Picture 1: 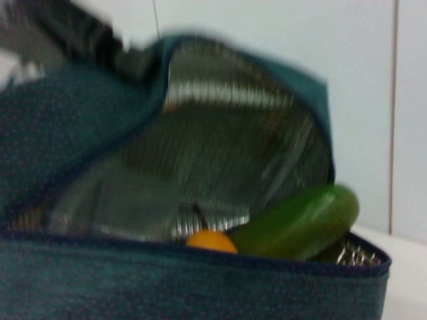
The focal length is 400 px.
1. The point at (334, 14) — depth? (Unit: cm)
37.5 centimeters
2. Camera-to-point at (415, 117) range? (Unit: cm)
35.2 centimeters
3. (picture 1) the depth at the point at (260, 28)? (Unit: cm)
44.7 centimeters
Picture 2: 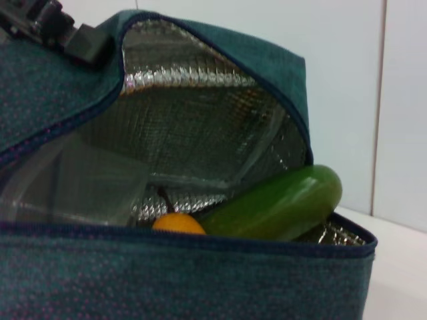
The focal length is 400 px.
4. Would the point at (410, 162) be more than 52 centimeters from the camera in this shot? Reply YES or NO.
NO
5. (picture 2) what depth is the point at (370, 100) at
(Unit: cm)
36.4 centimeters
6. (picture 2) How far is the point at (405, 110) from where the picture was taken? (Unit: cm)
34.3 centimeters
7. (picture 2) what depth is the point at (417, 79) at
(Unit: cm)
32.7 centimeters
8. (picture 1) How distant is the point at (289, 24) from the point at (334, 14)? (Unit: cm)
5.3 centimeters
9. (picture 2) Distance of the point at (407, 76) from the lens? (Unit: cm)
33.1 centimeters
